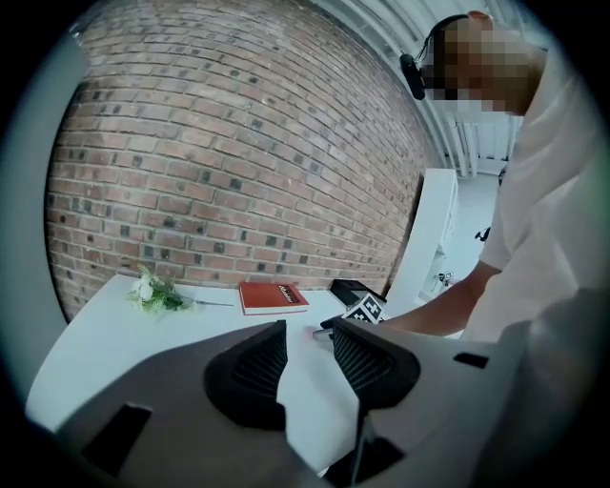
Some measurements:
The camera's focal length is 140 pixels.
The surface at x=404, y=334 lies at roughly 6.2 cm from the camera.
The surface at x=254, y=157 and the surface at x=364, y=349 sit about 58.3 cm from each other.
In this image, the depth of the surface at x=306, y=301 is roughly 56.7 cm.
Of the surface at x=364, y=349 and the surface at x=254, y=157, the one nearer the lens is the surface at x=364, y=349.
